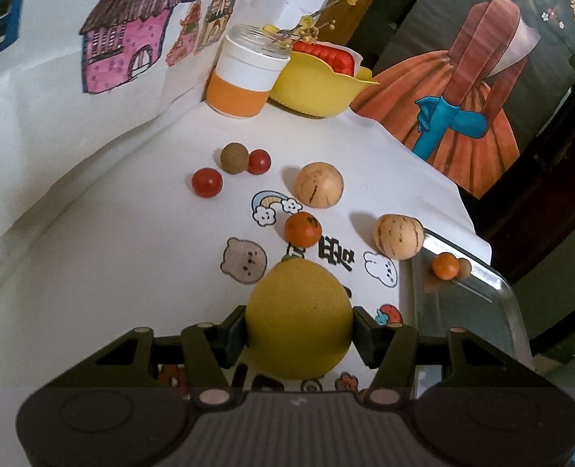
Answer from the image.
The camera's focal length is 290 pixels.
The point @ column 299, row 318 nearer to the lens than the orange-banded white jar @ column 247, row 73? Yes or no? yes
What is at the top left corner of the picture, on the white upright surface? It is a cartoon picture of a purple and pink house.
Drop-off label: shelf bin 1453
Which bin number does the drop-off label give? Bin 1453
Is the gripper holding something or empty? Holding something
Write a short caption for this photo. Gripper with a round orange object over a table
